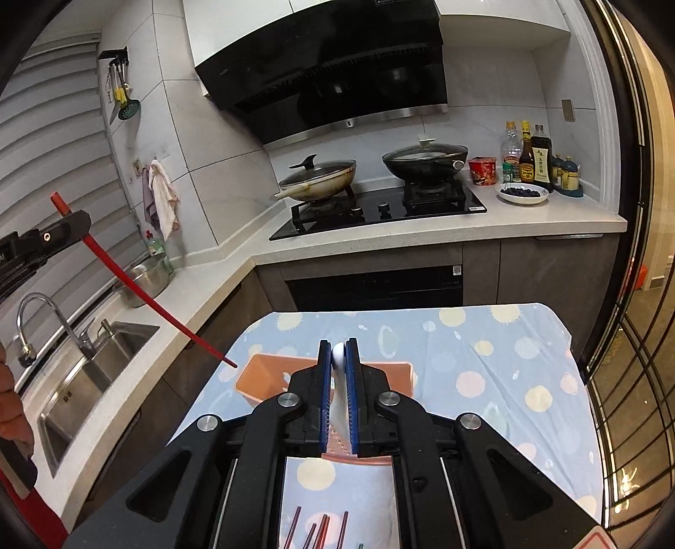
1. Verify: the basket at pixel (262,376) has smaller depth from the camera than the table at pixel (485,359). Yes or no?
yes
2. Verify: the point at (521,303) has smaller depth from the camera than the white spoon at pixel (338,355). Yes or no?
no
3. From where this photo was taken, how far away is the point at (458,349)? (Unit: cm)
39 cm
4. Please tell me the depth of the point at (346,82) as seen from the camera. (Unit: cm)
81 cm
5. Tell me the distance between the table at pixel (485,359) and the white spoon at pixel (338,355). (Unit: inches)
14 in
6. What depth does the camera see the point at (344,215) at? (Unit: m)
0.93 m
